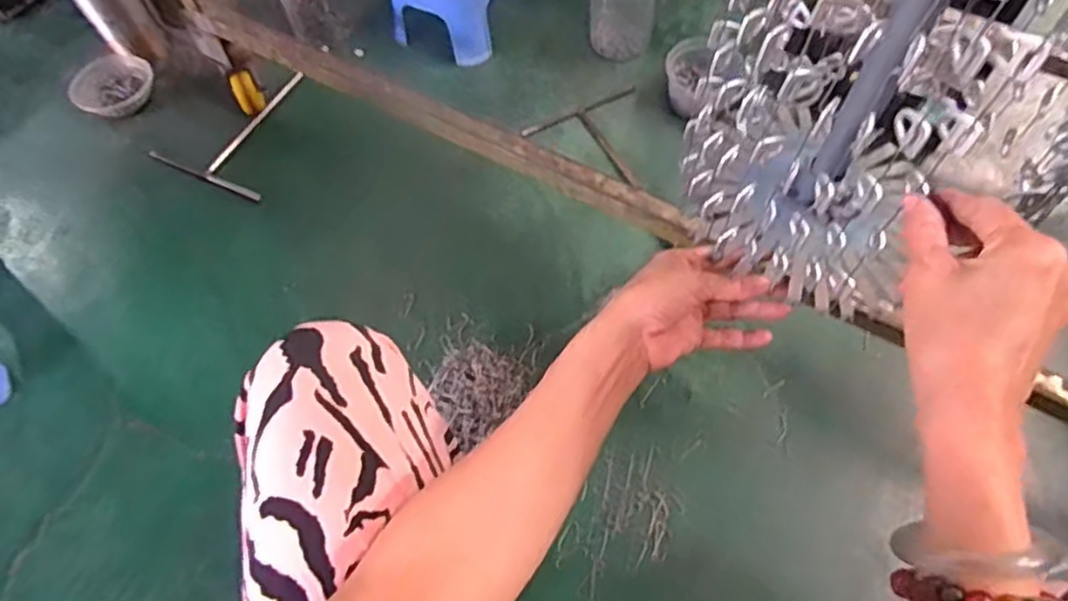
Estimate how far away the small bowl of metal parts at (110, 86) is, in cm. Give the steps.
Endpoints: (67, 86), (154, 86)
Physical size ~ 13.1 cm
Apparent size = 154 - 67 = 87 px
Focal length ~ 690 px
Depth = focal length * physical size / apparent size = 690 * 13.1 / 87 = 103.9 cm
